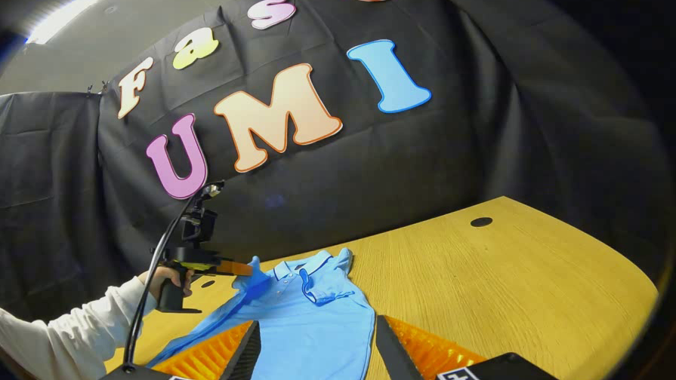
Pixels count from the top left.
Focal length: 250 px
> Report the depth value at the shirt near [306, 348]. In centimetres, please. Digits only.
26.1
> how far away is point [174, 193] from the camera in this shot
In centimetres, please. Digits only.
74.2
> Determine the distance from the shirt near [306, 348] to point [279, 105]. In centimetres, please. Digits only.
70.3
> From where this photo was taken, how far away is point [227, 72]? In centimetres, please. Digits only.
69.5
> I need the actual distance from point [223, 339] to point [281, 338], not the on-screen one. In centimetres, please. Digits only.
25.6
> So how far away from us is point [223, 339] in this picture? In centimetres, please. Digits only.
9.6
